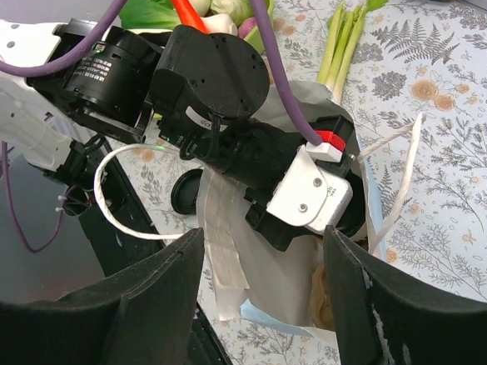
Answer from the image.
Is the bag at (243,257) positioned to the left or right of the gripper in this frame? That's left.
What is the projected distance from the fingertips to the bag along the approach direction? Roughly 0.073 meters.
